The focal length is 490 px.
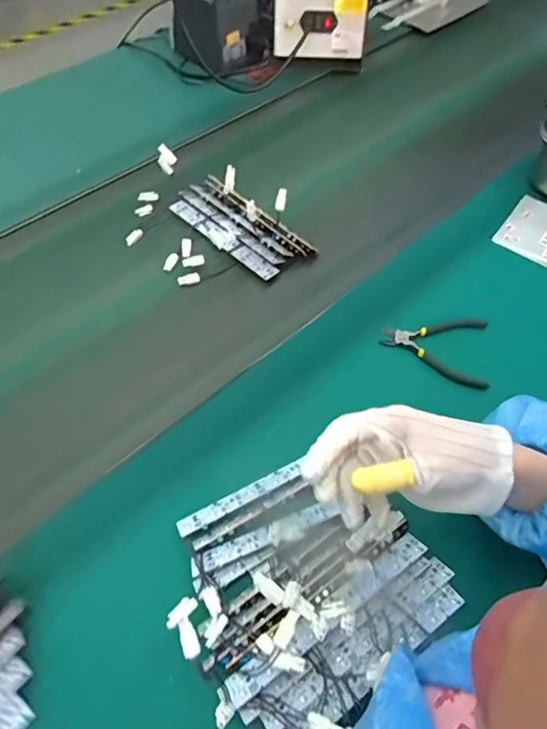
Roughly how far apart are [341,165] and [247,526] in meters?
0.64

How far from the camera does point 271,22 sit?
868 mm

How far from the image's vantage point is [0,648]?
392 millimetres

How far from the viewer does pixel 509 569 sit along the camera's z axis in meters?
0.42

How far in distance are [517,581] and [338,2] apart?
881 millimetres

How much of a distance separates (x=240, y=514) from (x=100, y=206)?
0.48m

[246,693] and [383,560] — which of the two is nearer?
[246,693]

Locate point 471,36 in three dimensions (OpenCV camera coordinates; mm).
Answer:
(435, -720, 1073)

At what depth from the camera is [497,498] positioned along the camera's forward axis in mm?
344

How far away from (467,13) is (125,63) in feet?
2.44

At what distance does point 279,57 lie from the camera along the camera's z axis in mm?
876

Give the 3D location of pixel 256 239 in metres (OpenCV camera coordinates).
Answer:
(-0.023, -0.167, 0.653)

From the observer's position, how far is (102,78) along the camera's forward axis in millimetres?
913

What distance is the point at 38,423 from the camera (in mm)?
866

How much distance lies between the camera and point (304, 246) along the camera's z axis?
638mm

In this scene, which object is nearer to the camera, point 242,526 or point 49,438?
point 242,526

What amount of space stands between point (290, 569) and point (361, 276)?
62.3 centimetres

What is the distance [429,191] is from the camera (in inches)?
32.20

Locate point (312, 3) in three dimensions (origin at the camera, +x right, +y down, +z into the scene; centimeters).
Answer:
(6.6, -60.0, 81.3)

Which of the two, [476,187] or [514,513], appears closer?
[514,513]

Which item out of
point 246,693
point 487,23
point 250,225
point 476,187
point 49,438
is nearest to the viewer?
point 246,693

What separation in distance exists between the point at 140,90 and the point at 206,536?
2.667 feet

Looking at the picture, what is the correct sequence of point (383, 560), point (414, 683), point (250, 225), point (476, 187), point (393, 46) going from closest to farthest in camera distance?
point (414, 683) → point (383, 560) → point (250, 225) → point (476, 187) → point (393, 46)
